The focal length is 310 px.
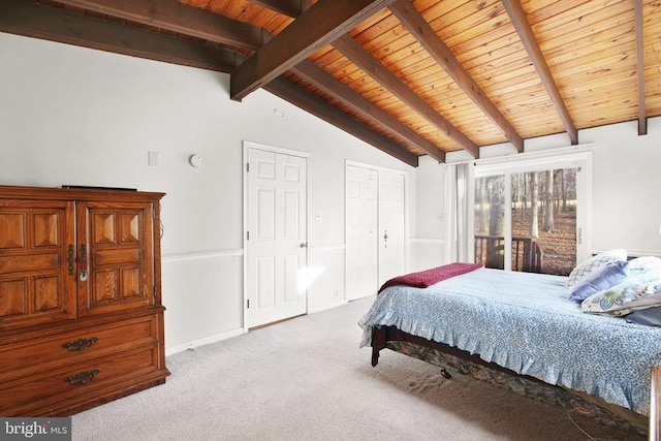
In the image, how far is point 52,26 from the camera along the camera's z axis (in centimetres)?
236

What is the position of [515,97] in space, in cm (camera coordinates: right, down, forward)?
(213, -141, 361)

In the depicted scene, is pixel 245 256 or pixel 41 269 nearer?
pixel 41 269

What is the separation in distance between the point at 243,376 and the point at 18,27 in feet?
10.0

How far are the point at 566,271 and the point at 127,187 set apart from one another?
5423 millimetres

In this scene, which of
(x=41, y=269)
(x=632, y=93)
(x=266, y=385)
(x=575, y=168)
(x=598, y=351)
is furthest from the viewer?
(x=575, y=168)

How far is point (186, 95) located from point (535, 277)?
3902 mm

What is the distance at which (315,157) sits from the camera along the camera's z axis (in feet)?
13.8

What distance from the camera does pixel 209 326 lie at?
321 centimetres

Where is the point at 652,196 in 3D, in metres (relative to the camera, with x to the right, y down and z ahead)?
(3.73, -0.28, 3.63)

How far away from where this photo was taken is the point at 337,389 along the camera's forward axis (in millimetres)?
2334

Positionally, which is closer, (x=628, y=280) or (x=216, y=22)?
(x=628, y=280)

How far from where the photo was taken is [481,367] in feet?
6.88

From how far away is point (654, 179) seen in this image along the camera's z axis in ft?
11.9

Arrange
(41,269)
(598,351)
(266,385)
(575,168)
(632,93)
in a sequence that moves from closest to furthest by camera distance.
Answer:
(598,351) → (41,269) → (266,385) → (632,93) → (575,168)

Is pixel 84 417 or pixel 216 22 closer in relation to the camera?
pixel 84 417

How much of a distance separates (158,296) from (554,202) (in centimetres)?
503

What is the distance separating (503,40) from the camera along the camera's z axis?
2.75m

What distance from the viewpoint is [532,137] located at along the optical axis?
4.48 metres

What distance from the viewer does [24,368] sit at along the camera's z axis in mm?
1921

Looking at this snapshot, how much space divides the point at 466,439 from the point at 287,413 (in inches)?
43.0

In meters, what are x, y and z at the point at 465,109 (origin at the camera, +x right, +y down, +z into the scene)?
(1.73, -1.42, 4.02)

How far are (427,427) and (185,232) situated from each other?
2.57 metres
